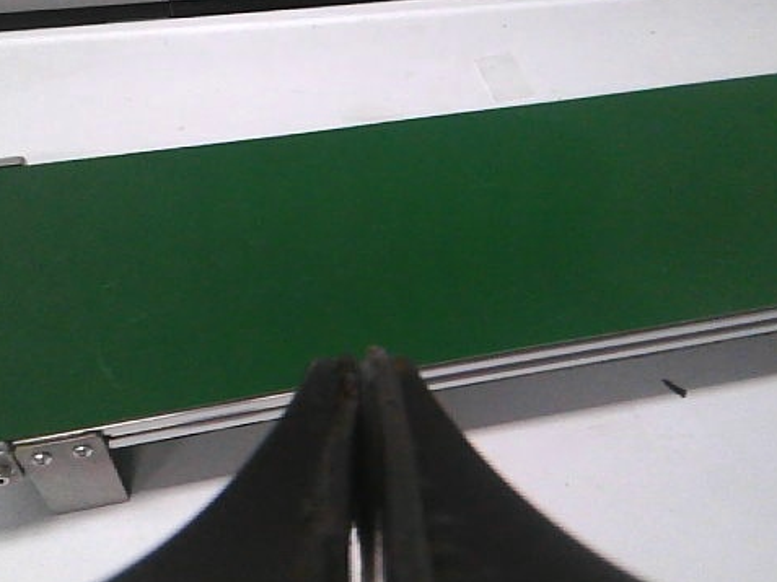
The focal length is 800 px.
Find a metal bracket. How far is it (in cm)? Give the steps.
Location: (72, 471)
Endpoints: (32, 479), (113, 463)
Apparent size = sqrt((113 - 32)**2 + (479 - 463)**2) = 83 px
Real size ~ 3.3 cm
Distance from the camera = focal length * real size / apparent size = 800 * 3.3 / 83 = 31.8 cm
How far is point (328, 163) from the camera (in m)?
0.41
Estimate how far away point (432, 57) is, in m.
0.58
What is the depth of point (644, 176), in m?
0.41
